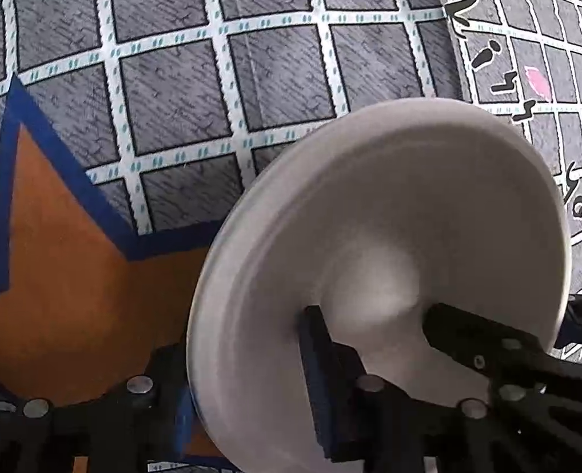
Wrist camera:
| grey checked cloth position in the image | <149, 10> |
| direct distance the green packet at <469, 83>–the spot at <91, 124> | Not found. |
